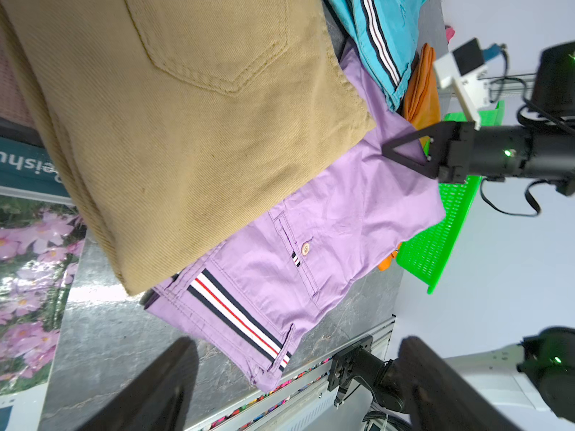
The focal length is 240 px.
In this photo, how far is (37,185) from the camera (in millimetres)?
127

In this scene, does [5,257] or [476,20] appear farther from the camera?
[476,20]

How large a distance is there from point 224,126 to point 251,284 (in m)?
0.140

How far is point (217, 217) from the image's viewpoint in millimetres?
173

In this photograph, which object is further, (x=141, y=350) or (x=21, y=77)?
(x=141, y=350)

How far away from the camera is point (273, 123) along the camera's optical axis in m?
0.196

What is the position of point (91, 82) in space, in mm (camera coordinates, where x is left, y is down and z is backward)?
(85, -54, -106)

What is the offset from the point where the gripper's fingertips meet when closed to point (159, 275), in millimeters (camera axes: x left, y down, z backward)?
(79, -15, -51)

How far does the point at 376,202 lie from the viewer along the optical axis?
33.1 centimetres

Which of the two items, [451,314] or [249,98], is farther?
[451,314]

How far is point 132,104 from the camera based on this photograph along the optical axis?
120 mm

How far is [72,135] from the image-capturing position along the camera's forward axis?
0.335 feet

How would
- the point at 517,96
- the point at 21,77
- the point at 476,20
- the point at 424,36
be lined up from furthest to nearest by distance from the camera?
the point at 517,96 → the point at 476,20 → the point at 424,36 → the point at 21,77

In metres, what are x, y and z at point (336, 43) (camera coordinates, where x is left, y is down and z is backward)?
(-0.056, -0.184, -0.272)

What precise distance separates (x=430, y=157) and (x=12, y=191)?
35.4 cm

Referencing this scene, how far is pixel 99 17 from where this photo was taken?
4.20 inches

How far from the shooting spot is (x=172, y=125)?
14.1 centimetres

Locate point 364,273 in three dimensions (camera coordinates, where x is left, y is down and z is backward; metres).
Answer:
(-0.116, 0.082, -0.363)

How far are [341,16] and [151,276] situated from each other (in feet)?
0.909

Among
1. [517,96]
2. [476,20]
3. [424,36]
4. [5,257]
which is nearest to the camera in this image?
[5,257]

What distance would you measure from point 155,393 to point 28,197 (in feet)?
0.390

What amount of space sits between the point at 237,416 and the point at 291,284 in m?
0.172

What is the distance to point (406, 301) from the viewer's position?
781 mm

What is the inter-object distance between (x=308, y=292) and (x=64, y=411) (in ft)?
0.728

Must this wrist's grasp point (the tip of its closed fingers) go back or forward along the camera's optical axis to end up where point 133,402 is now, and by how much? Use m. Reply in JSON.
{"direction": "back", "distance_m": 0.028}

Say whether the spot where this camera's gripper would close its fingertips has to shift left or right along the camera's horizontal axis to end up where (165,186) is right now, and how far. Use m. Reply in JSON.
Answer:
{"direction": "left", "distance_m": 0.070}

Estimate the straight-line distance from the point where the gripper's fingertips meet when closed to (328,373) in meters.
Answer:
0.460
